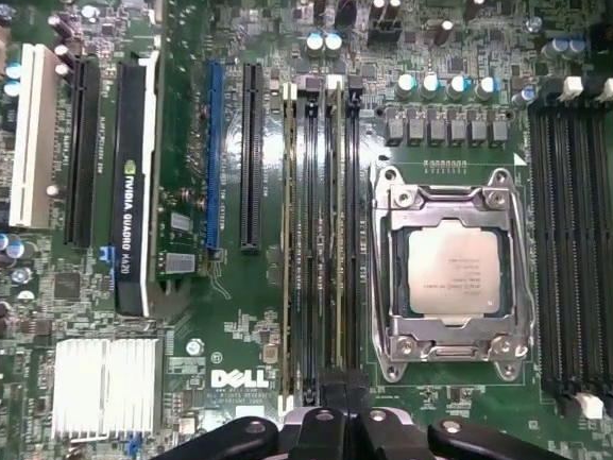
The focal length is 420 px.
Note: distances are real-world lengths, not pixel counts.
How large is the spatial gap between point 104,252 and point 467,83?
19.3cm

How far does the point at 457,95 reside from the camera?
20.6cm

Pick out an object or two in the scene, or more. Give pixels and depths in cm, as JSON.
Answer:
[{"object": "long black expansion card", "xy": [133, 176], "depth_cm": 13.6}, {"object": "square metal CPU socket", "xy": [452, 274], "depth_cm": 19.5}, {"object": "green motherboard", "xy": [233, 306], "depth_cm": 20.0}]

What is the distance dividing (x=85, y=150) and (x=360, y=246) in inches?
5.53

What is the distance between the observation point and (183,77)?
6.13 inches

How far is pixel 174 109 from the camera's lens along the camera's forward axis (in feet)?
0.489

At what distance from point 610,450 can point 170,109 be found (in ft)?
0.802

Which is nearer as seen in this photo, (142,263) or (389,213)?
(142,263)

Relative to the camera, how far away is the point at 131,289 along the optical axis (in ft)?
0.438

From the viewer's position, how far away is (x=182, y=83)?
15.6 centimetres

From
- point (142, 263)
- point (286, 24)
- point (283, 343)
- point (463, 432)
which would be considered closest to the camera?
point (463, 432)

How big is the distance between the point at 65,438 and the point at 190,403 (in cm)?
5.8

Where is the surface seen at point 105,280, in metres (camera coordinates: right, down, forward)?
(-0.095, 0.024, 0.201)

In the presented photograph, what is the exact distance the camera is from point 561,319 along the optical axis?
0.652 ft

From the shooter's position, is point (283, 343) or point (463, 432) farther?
point (283, 343)

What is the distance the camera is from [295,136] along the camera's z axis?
20.6cm

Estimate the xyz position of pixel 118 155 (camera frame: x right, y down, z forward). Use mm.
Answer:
(-61, -24, 137)

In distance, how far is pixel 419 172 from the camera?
20.6 cm
